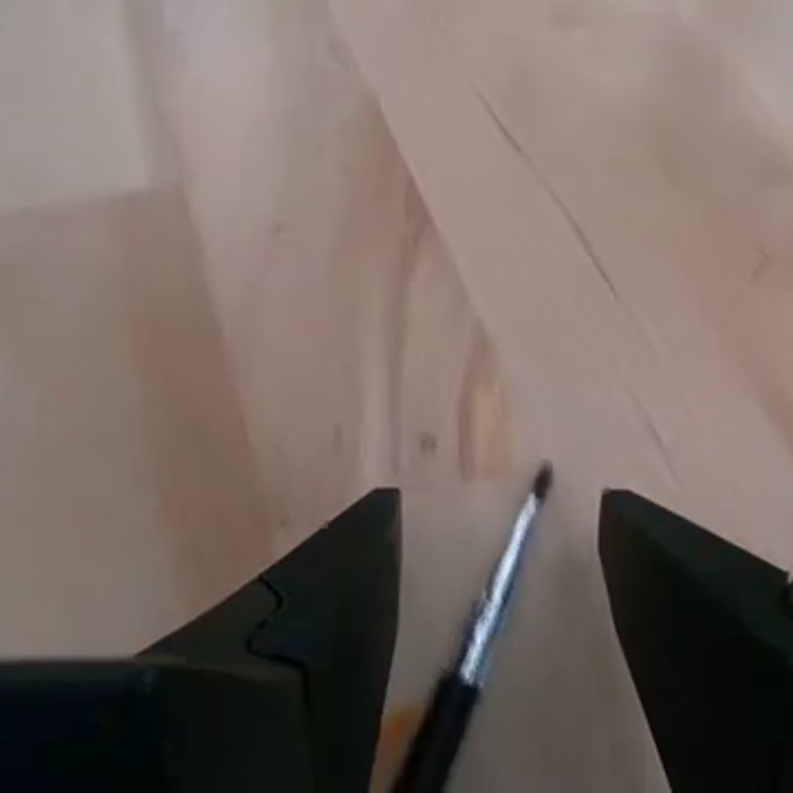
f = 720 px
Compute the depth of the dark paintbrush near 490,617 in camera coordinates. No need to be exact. 108 mm
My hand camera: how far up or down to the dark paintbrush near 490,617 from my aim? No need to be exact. Down by 12 mm
